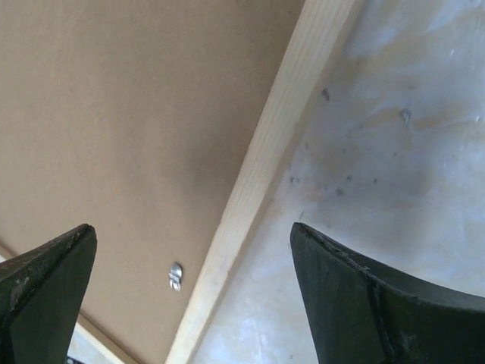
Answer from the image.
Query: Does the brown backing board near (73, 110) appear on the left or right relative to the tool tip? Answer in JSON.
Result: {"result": "left"}
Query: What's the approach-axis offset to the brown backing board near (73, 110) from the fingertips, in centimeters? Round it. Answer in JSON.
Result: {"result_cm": 9}
